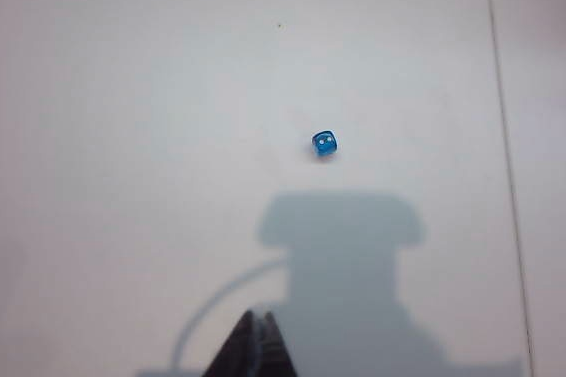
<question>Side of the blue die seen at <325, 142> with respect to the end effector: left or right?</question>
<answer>I'd say right.</answer>
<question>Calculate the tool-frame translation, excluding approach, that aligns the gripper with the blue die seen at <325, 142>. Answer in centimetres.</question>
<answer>Move 2.0 centimetres to the right and 5.7 centimetres down.</answer>
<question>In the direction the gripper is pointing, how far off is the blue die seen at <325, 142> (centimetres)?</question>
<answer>15.7 centimetres or so.</answer>
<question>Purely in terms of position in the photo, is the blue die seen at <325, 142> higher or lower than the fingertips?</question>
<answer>In the photo, the blue die seen at <325, 142> appears higher than the fingertips.</answer>
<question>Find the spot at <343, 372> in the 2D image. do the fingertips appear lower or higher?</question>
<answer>The fingertips are higher in the 2D image.</answer>
